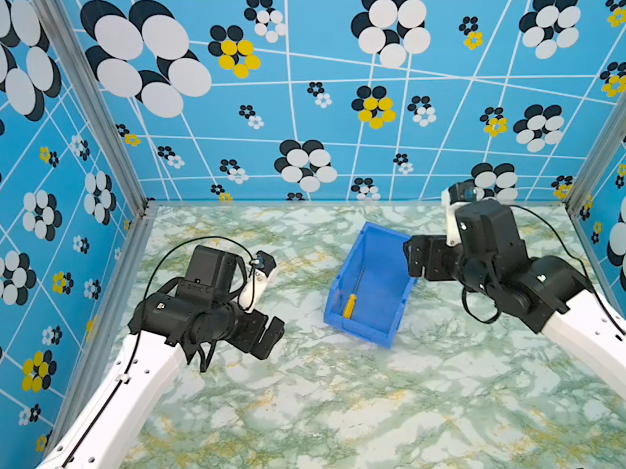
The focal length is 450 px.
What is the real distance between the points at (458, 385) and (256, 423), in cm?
40.4
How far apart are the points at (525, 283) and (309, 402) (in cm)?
53.0
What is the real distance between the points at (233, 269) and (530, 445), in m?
0.640
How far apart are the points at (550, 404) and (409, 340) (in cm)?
29.3
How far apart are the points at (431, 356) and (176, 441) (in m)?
0.525
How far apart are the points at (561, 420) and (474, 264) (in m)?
0.479
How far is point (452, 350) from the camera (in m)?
0.956
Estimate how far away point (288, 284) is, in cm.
106.3
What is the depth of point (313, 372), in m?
0.927
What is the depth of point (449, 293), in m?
1.047
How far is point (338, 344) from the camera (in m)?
0.965
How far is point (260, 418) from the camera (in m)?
0.870
